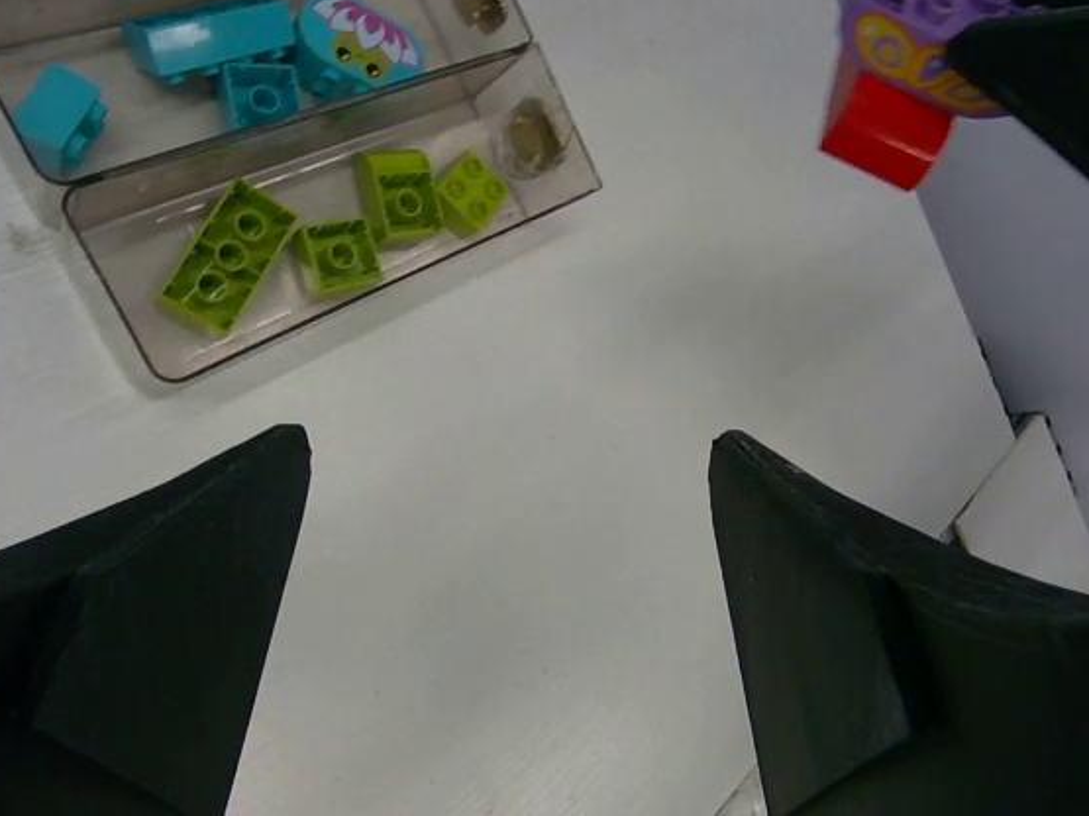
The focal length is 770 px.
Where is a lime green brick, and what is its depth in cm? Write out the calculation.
Location: (240, 242)
Endpoints: (196, 238), (261, 279)
Size in the image = √((261 − 196)² + (279 − 238)²) = 77 px
Real size ≈ 3.1 cm
Distance from the camera = focal length × real size ÷ size in the image = 770 × 3.1 ÷ 77 = 31.0 cm
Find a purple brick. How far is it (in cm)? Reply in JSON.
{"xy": [907, 2], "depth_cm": 20.5}
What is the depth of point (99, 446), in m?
0.310
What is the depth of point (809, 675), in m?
0.095
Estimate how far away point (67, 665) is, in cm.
7.2
